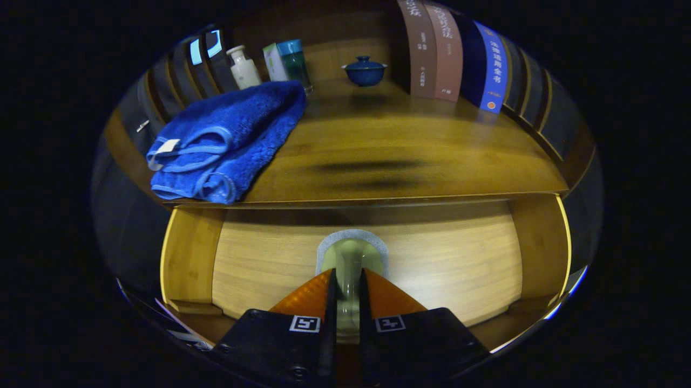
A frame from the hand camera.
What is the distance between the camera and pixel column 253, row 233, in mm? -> Somewhere near 236 millimetres.
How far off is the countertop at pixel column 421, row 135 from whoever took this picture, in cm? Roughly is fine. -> That's 14 centimetres.
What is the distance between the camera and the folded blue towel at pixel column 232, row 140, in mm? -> That's 100 millimetres.
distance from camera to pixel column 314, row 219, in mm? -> About 234 millimetres.
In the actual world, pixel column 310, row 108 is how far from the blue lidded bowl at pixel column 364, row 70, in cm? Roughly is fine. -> Around 11 centimetres, point to point.
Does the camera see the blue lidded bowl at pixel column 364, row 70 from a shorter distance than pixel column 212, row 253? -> yes
